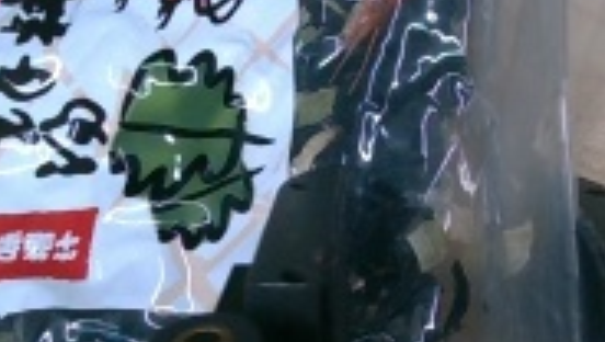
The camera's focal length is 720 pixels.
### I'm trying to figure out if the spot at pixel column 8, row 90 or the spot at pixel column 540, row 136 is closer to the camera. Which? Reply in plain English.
The spot at pixel column 540, row 136 sits closer.

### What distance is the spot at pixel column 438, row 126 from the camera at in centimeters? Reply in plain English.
9.9 centimeters or so.

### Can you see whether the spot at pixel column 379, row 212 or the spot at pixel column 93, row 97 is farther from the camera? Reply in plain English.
The spot at pixel column 93, row 97 is further.

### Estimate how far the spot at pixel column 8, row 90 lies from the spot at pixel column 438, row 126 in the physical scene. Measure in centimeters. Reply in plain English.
About 7.9 centimeters, straight-line.

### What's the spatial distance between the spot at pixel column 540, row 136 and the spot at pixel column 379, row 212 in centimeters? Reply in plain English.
Just about 2.4 centimeters.

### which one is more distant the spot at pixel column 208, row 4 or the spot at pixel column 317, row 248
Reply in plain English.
The spot at pixel column 208, row 4 is deeper.

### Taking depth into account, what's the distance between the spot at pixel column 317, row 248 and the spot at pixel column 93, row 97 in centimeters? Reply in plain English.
Approximately 6.2 centimeters.

